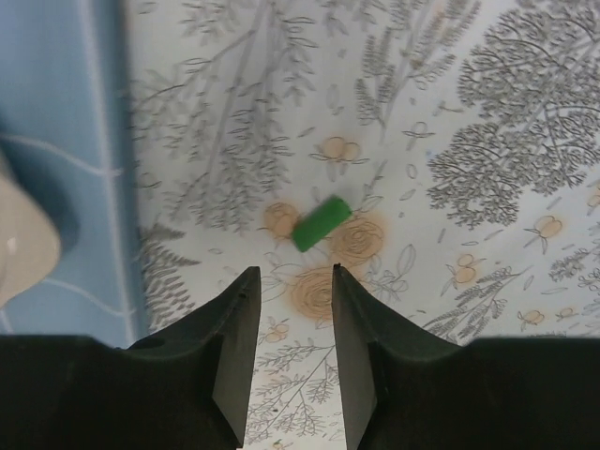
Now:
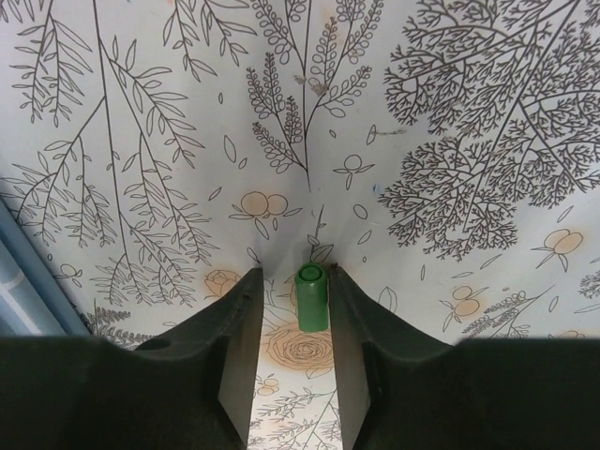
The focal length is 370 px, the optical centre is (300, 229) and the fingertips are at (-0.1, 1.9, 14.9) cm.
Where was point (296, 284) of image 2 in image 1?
[340, 229]
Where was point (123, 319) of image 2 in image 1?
[175, 238]
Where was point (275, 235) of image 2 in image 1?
[339, 179]
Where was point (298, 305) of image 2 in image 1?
[334, 250]
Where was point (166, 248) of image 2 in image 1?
[245, 174]
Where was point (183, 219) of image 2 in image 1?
[270, 150]
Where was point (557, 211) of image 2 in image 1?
[549, 199]
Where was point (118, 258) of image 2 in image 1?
[199, 176]
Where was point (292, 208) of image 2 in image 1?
[361, 157]
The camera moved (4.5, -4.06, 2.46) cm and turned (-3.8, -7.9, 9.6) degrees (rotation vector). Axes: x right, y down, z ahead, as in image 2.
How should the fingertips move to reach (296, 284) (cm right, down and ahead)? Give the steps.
Match in image 1: (340, 229)
Lens distortion: small
Without the rotation = (340, 229) rotated by (3.8, 7.9, -9.6) degrees = (390, 193)
Parallax in x = 390 - 296 = 94 px
Pixels from centre = 390 - 300 = 90 px
Depth = (focal length * move right - pixels from centre * move ahead) / parallax = (370 * 4.5 - 90 * 2.46) / 94 = (1665 - 221.4) / 94 = 1443.6 / 94 = 15.4 cm
Right of the camera = (x - centre x) * depth / focal length = (296 - 300) * 15.4 / 370 = -0.2 cm
Down from the camera = (y - centre y) * depth / focal length = (284 - 229) * 15.4 / 370 = 2.3 cm
From the fingertips = (right, down, depth) - fingertips = (-0.2, 2.3, 15.4) - (-0.1, 1.9, 14.9) = (-0.1, 0.4, 0.5) cm
Would closing now pinch that exact spot? yes
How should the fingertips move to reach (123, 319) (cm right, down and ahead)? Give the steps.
Match in image 1: (175, 238)
Lens distortion: small
Without the rotation = (175, 238) rotated by (3.8, 7.9, -9.6) degrees = (231, 229)
Parallax in x = 231 - 123 = 108 px
Pixels from centre = 231 - 300 = -69 px
Depth = (focal length * move right - pixels from centre * move ahead) / parallax = (370 * 4.5 - (-69) * 2.46) / 108 = (1665 - (-169.74)) / 108 = 1834.74 / 108 = 17.0 cm
Right of the camera = (x - centre x) * depth / focal length = (123 - 300) * 17.0 / 370 = -8.1 cm
Down from the camera = (y - centre y) * depth / focal length = (319 - 229) * 17.0 / 370 = 4.1 cm
From the fingertips = (right, down, depth) - fingertips = (-8.1, 4.1, 17.0) - (-0.1, 1.9, 14.9) = (-8.0, 2.2, 2.1) cm
Would closing now pinch that exact spot? no
